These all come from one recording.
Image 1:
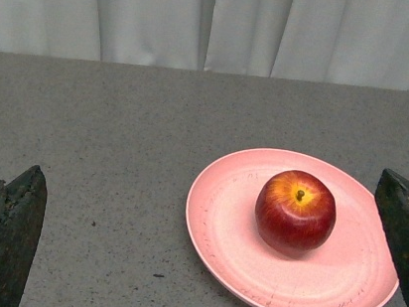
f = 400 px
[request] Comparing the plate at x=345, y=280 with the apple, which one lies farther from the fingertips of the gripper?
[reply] plate
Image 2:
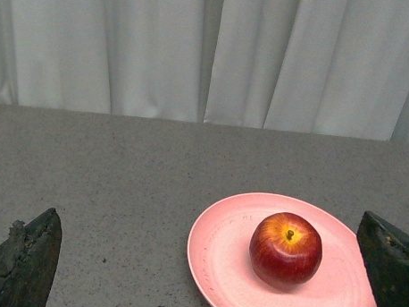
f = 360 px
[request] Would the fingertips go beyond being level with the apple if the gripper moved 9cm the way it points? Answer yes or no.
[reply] no
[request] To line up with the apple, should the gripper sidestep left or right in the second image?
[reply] right
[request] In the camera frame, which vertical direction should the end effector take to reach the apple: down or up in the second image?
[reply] down
